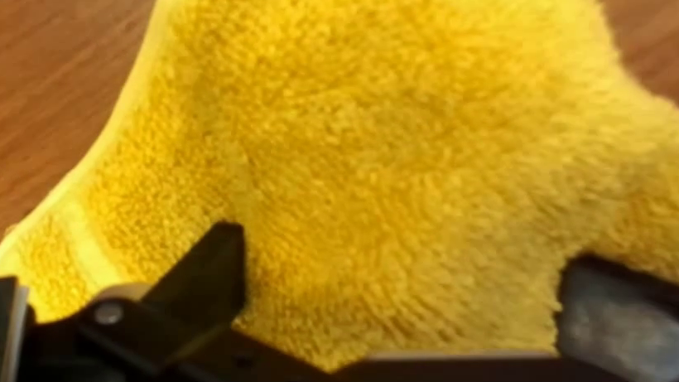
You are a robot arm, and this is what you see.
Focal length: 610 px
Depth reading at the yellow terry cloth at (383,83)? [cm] 13.9 centimeters
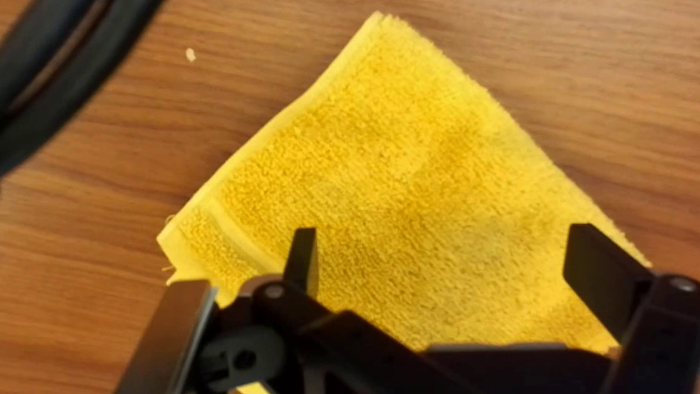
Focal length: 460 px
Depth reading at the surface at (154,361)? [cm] 8.9 centimeters
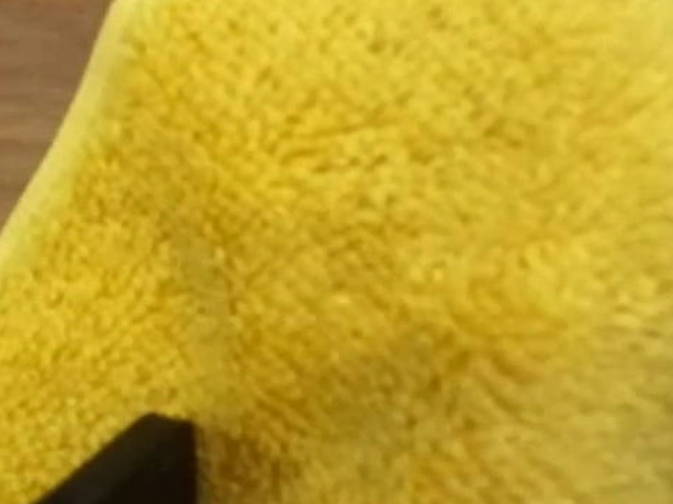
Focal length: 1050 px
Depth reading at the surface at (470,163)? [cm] 13.8 centimeters
